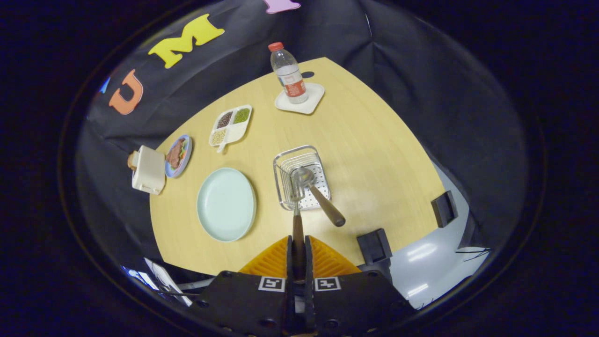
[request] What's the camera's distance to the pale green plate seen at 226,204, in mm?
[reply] 339 millimeters
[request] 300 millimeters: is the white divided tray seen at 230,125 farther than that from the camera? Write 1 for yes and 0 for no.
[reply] 1
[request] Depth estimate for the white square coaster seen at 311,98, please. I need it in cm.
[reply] 39 centimeters
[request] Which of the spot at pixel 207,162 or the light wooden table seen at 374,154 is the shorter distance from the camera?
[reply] the light wooden table seen at 374,154
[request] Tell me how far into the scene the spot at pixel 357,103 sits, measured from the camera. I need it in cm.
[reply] 35 centimeters
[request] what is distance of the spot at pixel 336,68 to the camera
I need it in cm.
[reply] 44 centimeters
